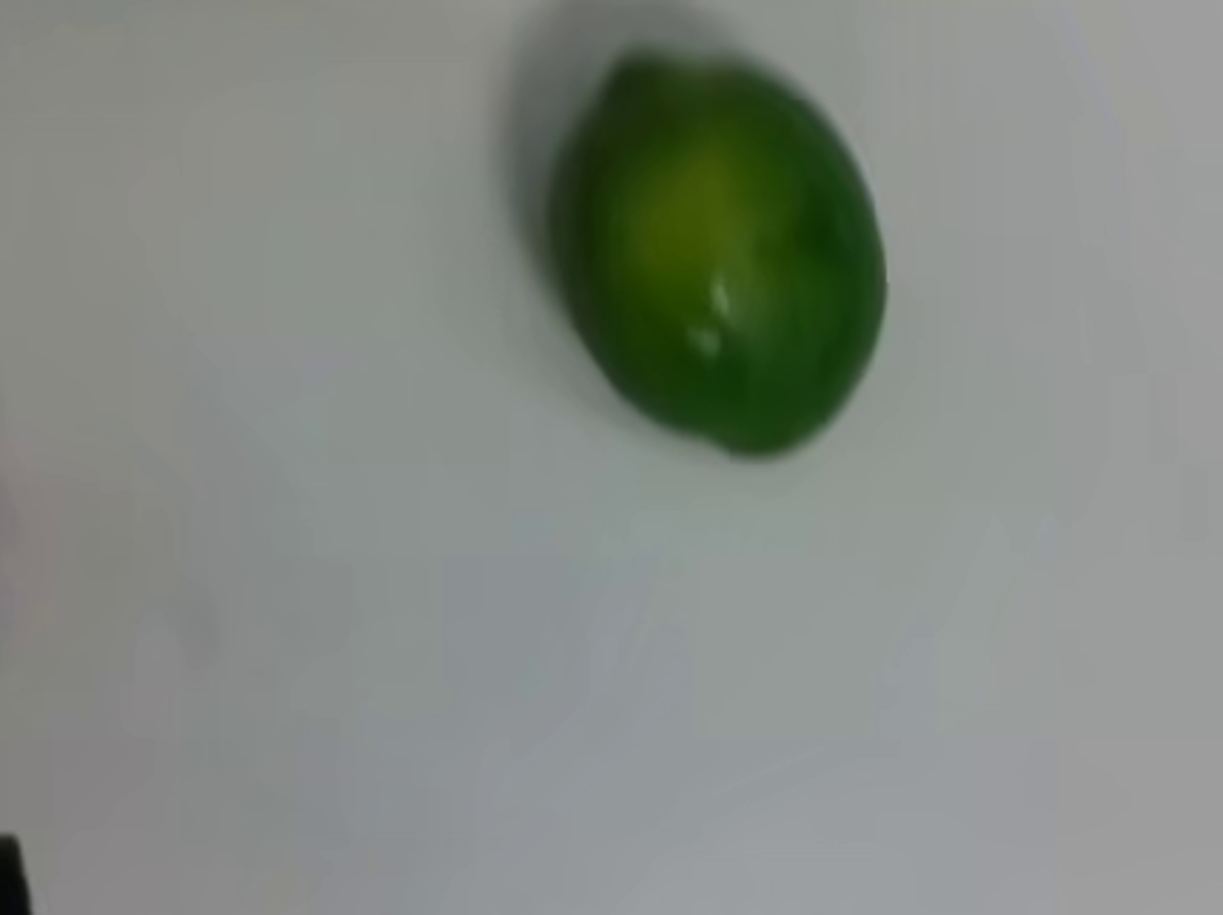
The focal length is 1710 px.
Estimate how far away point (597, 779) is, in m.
0.39
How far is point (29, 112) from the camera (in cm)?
36.2
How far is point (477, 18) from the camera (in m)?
0.38
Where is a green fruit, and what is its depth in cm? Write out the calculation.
Position in the image: (716, 246)
Endpoints: (631, 403), (803, 101)
Span in pixels = sqrt((803 - 631)**2 + (403 - 101)**2) = 348 px
Real span ~ 6.8 cm
Depth = focal length * real span / span in pixels = 1710 * 6.8 / 348 = 33.4 cm
